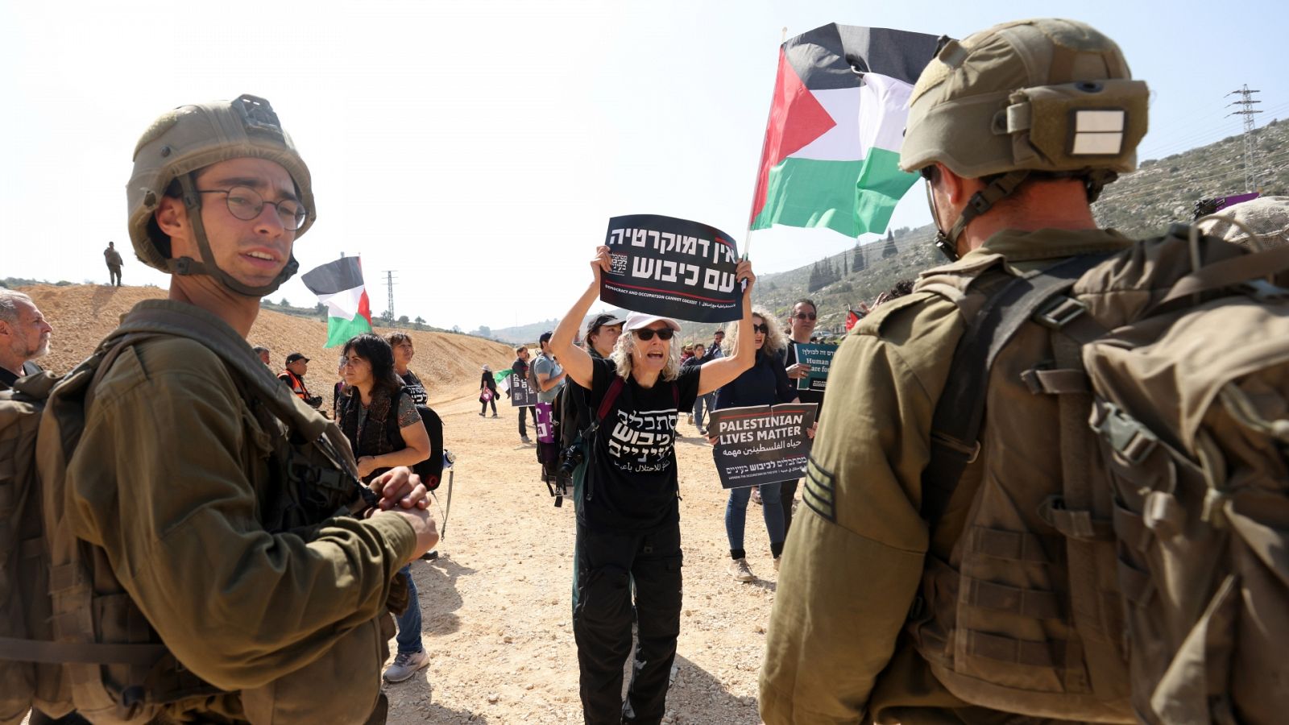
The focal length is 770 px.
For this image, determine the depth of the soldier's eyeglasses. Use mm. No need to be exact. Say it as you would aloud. Nine hundred ninety-six millimetres.
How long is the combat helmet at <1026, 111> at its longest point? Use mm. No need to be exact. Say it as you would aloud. Two hundred sixty-six millimetres.
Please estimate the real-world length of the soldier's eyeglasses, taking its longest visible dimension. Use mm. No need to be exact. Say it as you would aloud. One hundred forty-six millimetres.
